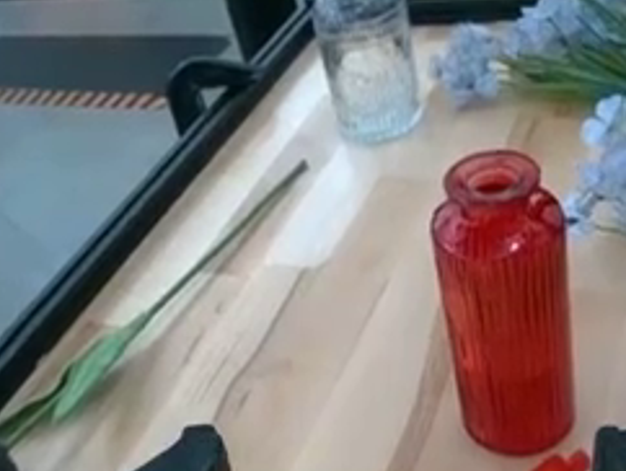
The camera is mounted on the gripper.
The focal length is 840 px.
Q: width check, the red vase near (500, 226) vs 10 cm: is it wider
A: no
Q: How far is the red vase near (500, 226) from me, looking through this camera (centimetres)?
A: It's roughly 30.3 cm from the lens.
